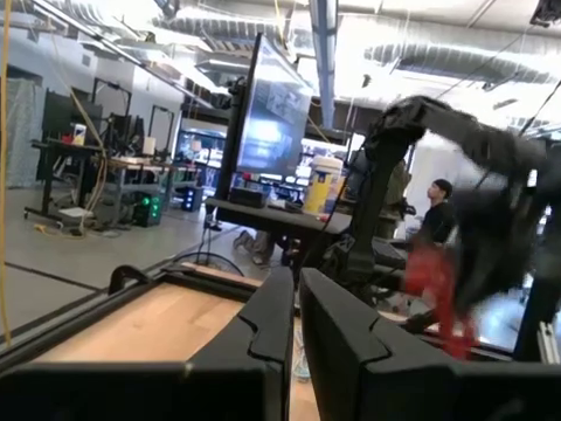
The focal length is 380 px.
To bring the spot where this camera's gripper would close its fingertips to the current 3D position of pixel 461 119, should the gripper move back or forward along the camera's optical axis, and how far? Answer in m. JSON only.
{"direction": "forward", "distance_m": 0.428}

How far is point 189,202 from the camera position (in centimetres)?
564.4

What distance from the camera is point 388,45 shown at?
12.399 feet

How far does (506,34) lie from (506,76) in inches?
16.63

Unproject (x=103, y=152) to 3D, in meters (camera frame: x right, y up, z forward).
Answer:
(-2.035, 0.664, 4.230)

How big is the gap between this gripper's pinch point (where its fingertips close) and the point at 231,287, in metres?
0.749

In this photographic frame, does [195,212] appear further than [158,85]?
Yes

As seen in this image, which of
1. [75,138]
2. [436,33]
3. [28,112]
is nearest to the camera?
[436,33]

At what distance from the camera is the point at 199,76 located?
5.142 metres

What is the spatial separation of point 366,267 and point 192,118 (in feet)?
16.553

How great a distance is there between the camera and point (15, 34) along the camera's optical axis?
15.957ft

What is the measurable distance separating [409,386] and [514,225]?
1.394 feet

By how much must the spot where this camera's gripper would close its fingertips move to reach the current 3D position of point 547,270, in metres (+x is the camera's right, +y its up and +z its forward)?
(0.256, -0.039, 0.271)

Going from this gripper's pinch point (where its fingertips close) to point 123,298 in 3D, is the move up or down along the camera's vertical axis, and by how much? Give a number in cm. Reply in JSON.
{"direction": "down", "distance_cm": 13.6}

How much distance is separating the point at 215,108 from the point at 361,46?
7.420 feet

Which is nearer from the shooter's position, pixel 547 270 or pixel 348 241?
pixel 547 270

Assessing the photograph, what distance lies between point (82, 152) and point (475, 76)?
4376mm

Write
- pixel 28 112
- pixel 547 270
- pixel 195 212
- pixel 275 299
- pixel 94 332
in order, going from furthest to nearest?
1. pixel 195 212
2. pixel 28 112
3. pixel 94 332
4. pixel 547 270
5. pixel 275 299

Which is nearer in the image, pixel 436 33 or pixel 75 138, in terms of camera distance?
pixel 436 33

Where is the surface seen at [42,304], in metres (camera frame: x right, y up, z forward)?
(-1.568, -0.620, 2.383)

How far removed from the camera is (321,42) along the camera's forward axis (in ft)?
12.160

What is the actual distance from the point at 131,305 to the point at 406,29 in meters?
3.925

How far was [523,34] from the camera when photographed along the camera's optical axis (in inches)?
143.19

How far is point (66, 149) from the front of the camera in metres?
4.196

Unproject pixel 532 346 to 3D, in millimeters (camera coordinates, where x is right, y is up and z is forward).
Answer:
(466, -253, 721)

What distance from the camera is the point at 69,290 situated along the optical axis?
2652 millimetres

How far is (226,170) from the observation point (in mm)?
1239
